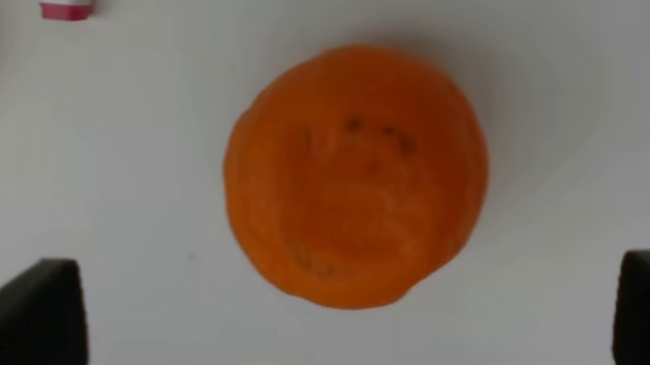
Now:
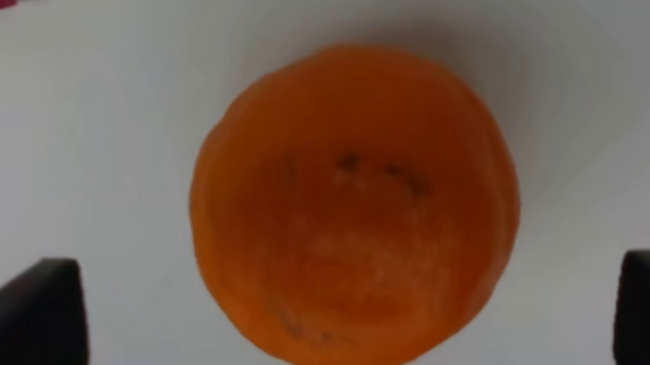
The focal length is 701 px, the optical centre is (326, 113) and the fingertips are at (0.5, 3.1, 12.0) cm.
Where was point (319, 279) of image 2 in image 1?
[326, 222]
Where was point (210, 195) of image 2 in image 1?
[241, 158]
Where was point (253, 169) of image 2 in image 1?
[277, 134]
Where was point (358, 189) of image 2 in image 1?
[360, 147]
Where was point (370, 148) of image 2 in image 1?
[370, 115]
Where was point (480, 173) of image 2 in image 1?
[457, 139]
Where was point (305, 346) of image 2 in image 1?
[313, 277]
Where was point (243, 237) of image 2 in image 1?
[266, 189]
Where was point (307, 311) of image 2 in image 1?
[315, 248]
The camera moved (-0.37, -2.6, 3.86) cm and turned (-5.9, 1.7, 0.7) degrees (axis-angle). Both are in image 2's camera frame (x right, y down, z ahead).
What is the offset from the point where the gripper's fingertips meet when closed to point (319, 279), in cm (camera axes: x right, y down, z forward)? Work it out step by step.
In image 1: (326, 222)
Lens distortion: small
Without the rotation = (326, 222) rotated by (5.9, -1.7, -0.7) degrees = (306, 149)
Disparity in y = 149 - 279 = -130 px
Pixels from centre = 149 - 113 = 36 px
Depth = (focal length * move down - pixels from centre * move ahead) / disparity = (701 * (-2.6) - 36 * 3.86) / (-130) = (-1822.6 - 138.96) / (-130) = -1961.56 / (-130) = 15.1 cm
Right of the camera = (x - centre x) * depth / focal length = (319 - 326) * 15.1 / 701 = -0.2 cm
Down from the camera = (y - centre y) * depth / focal length = (279 - 113) * 15.1 / 701 = 3.6 cm
From the fingertips = (right, down, depth) - fingertips = (-0.2, 3.6, 15.1) - (0.5, 3.1, 12.0) = (-0.7, 0.5, 3.1) cm
Between the fingers? no
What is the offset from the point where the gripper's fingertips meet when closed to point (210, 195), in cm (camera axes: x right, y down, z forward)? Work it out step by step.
In image 1: (241, 158)
Lens distortion: small
Without the rotation = (241, 158) rotated by (5.9, -1.7, -0.7) degrees = (220, 87)
Disparity in y = 87 - 195 = -108 px
Pixels from centre = 87 - 113 = -26 px
Depth = (focal length * move down - pixels from centre * move ahead) / disparity = (701 * (-2.6) - (-26) * 3.86) / (-108) = (-1822.6 - (-100.36)) / (-108) = -1722.24 / (-108) = 15.9 cm
Right of the camera = (x - centre x) * depth / focal length = (210 - 326) * 15.9 / 701 = -2.6 cm
Down from the camera = (y - centre y) * depth / focal length = (195 - 113) * 15.9 / 701 = 1.9 cm
From the fingertips = (right, down, depth) - fingertips = (-2.6, 1.9, 15.9) - (0.5, 3.1, 12.0) = (-3.1, -1.2, 3.9) cm
Between the fingers? no
